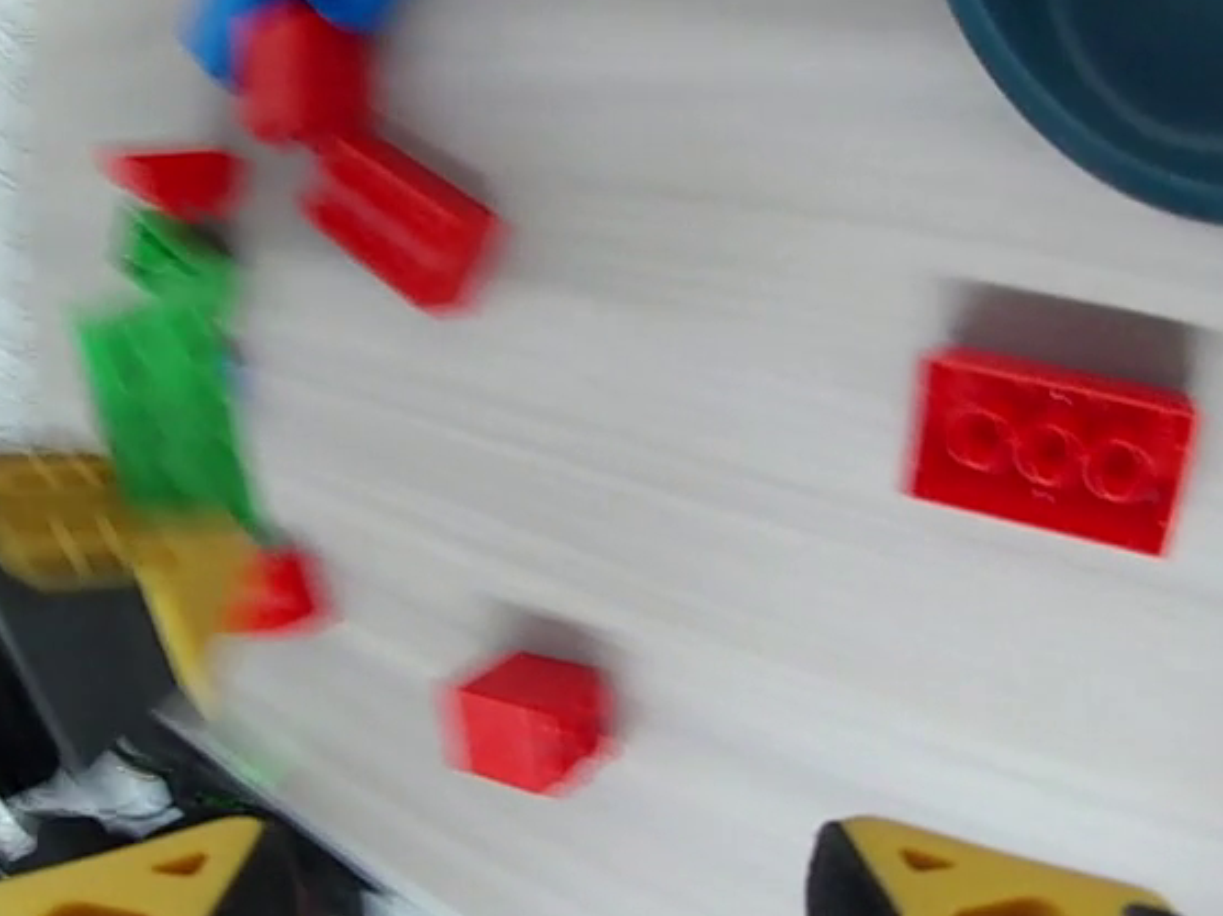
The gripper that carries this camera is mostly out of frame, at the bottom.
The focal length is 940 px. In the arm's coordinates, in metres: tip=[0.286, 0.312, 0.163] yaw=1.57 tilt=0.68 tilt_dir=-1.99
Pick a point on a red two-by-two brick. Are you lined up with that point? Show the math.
Red two-by-two brick: pixel (1070, 453)
Spot straight below the gripper: (947, 507)
Offset right in the image ≈ 0.031 m
Offset up in the image ≈ 0.022 m
Image right, in the arm's axes = (cos(yaw), sin(yaw)) = (cos(1.57), sin(1.57)) = (0.001, 1.000)
Image up, in the arm's axes = (-sin(yaw), cos(yaw)) = (-1.000, 0.001)
Move = offset right * image right + offset up * image up = 0.031 * (0.001, 1.000) + 0.022 * (-1.000, 0.001) = (-0.022, 0.031) m
Target = tip + move = (0.286, 0.312) + (-0.022, 0.031) = (0.264, 0.343) m
Distance to move = sqrt((-0.022)^2 + 0.031^2) = 0.038 m
Lined up (within 0.02 m)? 0.038 >= 0.02, so no
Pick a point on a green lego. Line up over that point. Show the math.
Green lego: pixel (148, 354)
Spot straight below the gripper: (947, 507)
Offset right in the image ≈ -0.138 m
Offset up in the image ≈ 0.041 m
Image right, in the arm's axes = (cos(yaw), sin(yaw)) = (cos(1.57), sin(1.57)) = (0.001, 1.000)
Image up, in the arm's axes = (-sin(yaw), cos(yaw)) = (-1.000, 0.001)
Move = offset right * image right + offset up * image up = -0.138 * (0.001, 1.000) + 0.041 * (-1.000, 0.001) = (-0.041, -0.138) m
Target = tip + move = (0.286, 0.312) + (-0.041, -0.138) = (0.245, 0.174) m
Distance to move = sqrt((-0.041)^2 + (-0.138)^2) = 0.144 m
Lined up before the move (within 0.02 m)? 0.144 >= 0.02, so no
